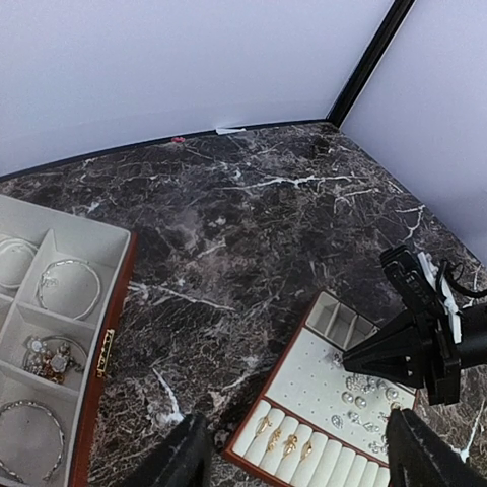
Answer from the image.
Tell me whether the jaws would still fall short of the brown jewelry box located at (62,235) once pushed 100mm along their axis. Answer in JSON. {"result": true}
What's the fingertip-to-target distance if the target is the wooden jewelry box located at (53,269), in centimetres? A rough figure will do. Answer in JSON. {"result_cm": 30}
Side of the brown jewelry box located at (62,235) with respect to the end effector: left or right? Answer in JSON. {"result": "left"}
